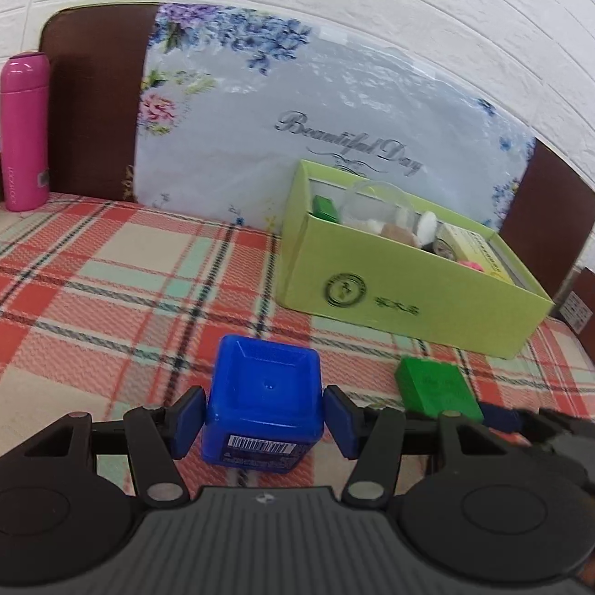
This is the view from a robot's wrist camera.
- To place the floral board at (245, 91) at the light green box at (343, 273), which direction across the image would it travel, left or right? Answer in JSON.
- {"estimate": "right"}
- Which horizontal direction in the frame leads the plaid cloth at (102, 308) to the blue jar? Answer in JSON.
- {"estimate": "right"}
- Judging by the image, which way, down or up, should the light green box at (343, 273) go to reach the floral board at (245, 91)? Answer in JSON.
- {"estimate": "up"}
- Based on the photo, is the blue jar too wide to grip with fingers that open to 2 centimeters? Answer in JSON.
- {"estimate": true}
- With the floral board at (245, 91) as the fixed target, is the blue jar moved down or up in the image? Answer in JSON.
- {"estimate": "up"}
